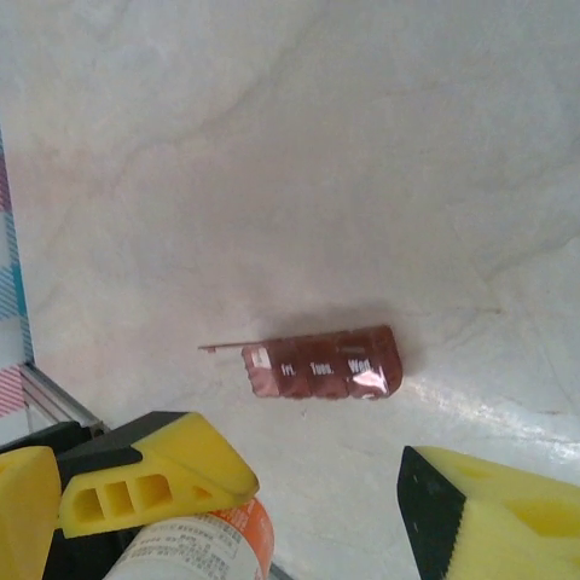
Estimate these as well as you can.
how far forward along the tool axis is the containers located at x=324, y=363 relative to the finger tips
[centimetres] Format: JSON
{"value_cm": 17.7}

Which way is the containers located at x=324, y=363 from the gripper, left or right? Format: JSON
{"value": "right"}

